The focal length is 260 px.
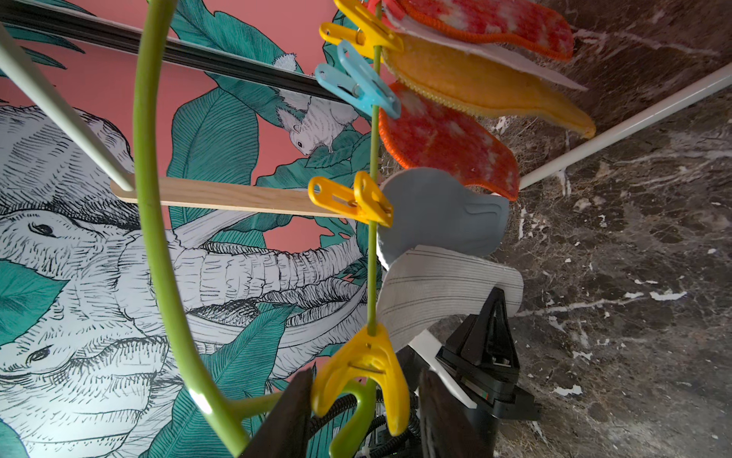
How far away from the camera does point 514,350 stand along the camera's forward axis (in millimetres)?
272

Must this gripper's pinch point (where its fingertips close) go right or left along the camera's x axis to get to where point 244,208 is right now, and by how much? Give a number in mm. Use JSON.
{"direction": "left", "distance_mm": 140}

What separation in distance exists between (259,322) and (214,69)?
59.7cm

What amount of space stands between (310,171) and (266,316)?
0.379 meters

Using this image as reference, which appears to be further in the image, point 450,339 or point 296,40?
point 296,40

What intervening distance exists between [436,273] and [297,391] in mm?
152

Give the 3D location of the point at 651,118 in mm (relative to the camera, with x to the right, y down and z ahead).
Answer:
(245, -93, 217)

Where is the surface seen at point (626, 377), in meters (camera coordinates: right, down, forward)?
(0.251, 0.125, 0.243)

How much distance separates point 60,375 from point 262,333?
37.3 cm

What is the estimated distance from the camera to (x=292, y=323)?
67.6cm

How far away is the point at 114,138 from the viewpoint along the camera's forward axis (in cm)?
55.7

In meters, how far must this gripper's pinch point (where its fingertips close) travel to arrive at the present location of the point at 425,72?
0.180

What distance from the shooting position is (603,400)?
10.16 inches

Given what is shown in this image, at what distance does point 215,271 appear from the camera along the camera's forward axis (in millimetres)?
613

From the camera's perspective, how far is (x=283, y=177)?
690mm

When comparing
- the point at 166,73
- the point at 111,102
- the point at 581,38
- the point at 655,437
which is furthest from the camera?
the point at 166,73

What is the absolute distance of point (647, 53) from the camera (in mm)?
237

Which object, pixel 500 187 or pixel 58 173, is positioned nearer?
pixel 500 187

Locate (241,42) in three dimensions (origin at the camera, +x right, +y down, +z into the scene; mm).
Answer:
(-284, -421, 598)

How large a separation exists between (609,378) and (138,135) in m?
0.400

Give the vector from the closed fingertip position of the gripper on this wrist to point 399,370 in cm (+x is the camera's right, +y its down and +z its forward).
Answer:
(1.6, 0.6, 2.1)

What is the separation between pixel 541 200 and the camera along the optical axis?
321 millimetres

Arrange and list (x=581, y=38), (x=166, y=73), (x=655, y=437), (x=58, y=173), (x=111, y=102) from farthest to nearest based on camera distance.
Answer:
(x=166, y=73), (x=111, y=102), (x=58, y=173), (x=581, y=38), (x=655, y=437)

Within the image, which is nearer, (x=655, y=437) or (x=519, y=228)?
(x=655, y=437)

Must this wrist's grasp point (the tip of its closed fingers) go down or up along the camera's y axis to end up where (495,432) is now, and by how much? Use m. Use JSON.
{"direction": "down", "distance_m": 0.124}

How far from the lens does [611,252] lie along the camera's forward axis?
256 millimetres

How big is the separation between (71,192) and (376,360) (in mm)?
739
